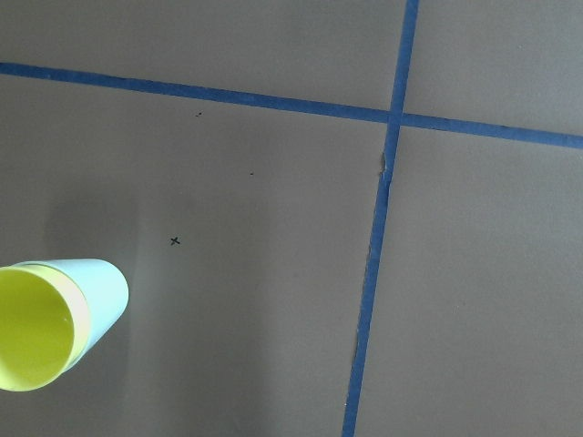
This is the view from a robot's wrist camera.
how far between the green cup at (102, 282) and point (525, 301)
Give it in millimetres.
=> Around 332 mm.
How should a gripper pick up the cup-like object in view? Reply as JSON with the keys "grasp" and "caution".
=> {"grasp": "Close the fingers gently around the outside of its wall", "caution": "Avoid squeezing hard, as the wall may bend or the object may slip"}
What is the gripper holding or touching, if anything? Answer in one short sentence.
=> No gripper is visible in the photo, and nothing appears to be held.
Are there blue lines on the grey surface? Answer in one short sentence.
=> Yes, blue lines cross the grey surface.
